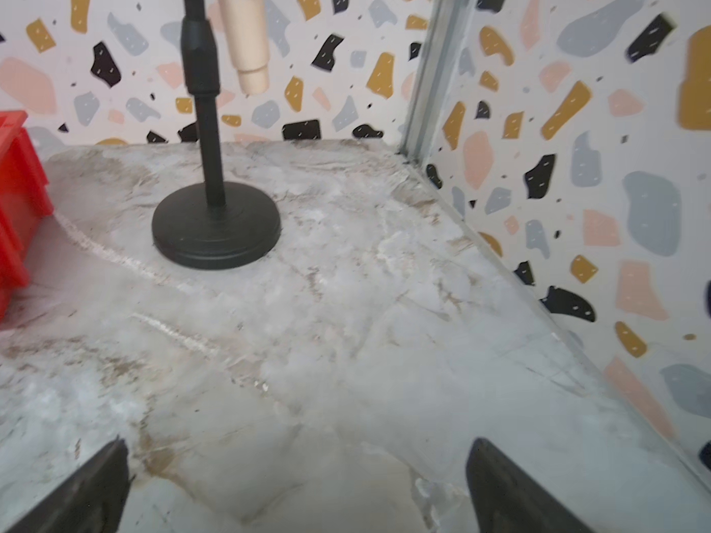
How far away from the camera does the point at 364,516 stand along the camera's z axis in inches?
6.47

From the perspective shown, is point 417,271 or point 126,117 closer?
point 417,271

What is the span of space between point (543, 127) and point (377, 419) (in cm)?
31.9

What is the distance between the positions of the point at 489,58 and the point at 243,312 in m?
0.39

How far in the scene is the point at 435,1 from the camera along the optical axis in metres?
0.44

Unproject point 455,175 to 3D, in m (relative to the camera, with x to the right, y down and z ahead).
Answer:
(0.130, -0.116, 0.491)

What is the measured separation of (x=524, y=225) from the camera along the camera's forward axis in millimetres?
398

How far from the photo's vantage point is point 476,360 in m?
0.25

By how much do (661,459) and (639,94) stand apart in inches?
9.35

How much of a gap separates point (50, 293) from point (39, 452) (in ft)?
0.37

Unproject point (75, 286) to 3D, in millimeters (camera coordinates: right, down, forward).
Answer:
(-206, 14, 220)

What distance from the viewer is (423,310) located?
0.27 metres

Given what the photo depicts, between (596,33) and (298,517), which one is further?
(596,33)

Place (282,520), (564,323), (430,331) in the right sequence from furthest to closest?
(564,323) → (430,331) → (282,520)

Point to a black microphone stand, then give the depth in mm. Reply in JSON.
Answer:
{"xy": [215, 224], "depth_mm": 271}

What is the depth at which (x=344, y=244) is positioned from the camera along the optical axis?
1.029 ft

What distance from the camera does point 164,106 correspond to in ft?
1.31

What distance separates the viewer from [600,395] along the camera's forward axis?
0.25 m
